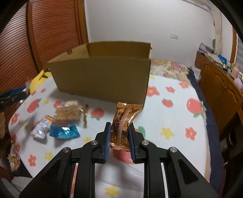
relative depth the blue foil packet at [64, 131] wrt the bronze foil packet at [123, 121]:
52 mm.
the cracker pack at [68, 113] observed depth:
196 mm.
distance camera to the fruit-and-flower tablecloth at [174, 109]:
215 mm.
